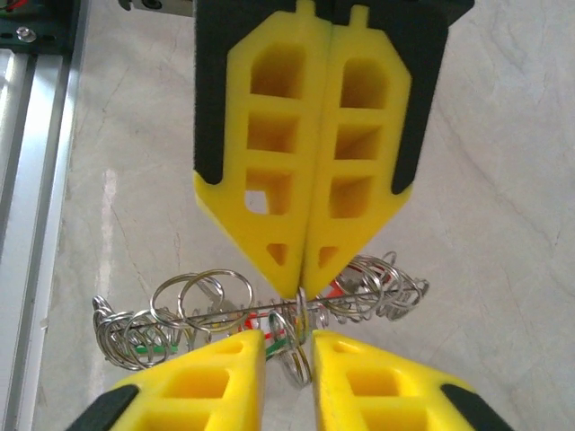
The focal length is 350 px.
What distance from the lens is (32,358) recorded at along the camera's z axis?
0.251 metres

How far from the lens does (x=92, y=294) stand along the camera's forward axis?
0.881 feet

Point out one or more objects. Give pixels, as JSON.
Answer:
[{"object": "keyring", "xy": [216, 314]}]

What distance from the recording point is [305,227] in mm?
80

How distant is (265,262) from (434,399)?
0.042 m

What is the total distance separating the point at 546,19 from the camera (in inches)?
16.81

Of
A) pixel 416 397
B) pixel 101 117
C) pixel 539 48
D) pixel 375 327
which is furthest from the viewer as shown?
pixel 539 48

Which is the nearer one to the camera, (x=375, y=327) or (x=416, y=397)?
(x=416, y=397)

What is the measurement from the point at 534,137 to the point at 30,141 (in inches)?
19.14

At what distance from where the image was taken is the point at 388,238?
0.313m

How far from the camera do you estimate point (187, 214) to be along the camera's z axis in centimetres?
29.7

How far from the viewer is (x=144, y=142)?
1.025ft

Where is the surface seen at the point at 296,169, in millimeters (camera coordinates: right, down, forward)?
(3, -10, 75)

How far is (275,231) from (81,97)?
321 millimetres

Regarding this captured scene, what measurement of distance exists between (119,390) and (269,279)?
0.121 ft

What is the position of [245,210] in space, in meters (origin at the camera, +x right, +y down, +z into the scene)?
(-0.008, -0.001, 0.075)

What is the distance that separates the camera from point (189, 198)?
301mm

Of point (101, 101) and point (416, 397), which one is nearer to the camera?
point (416, 397)
